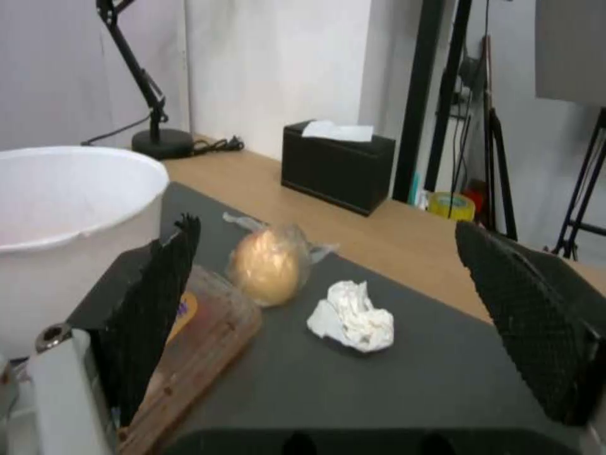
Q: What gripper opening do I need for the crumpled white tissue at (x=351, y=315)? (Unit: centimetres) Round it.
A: approx. 8 centimetres
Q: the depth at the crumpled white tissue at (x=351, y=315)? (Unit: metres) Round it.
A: approx. 0.32 metres
